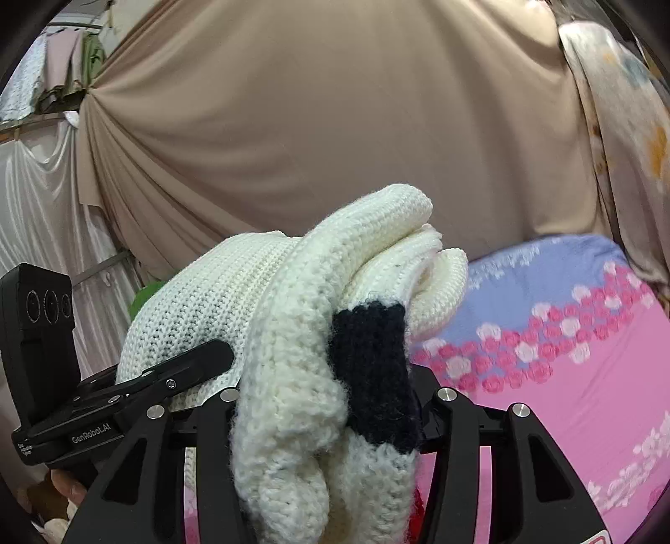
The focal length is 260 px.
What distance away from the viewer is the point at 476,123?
15.31 inches

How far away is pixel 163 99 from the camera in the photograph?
42.8 cm

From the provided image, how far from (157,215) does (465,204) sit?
89.4cm

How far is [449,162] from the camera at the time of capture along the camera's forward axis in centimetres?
44.4

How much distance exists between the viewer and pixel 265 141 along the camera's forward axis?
47.7 centimetres

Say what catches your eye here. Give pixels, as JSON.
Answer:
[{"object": "pink floral sheet", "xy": [565, 377]}]

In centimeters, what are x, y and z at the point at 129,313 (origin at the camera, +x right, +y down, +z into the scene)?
(-84.8, 13.4, 80.2)

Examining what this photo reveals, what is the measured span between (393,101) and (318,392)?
522mm

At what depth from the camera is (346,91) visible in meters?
0.408

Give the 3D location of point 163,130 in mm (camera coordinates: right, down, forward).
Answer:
(-446, -387, 470)

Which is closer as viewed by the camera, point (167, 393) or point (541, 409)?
point (167, 393)

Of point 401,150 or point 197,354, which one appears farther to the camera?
point 401,150

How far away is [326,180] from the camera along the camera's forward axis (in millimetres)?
508

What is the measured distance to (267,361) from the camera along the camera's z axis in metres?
0.073

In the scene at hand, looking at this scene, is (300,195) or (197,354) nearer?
(197,354)

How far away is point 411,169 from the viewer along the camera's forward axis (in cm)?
46.8

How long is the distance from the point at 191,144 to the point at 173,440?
2.134 ft

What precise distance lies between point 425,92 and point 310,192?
12.85 inches
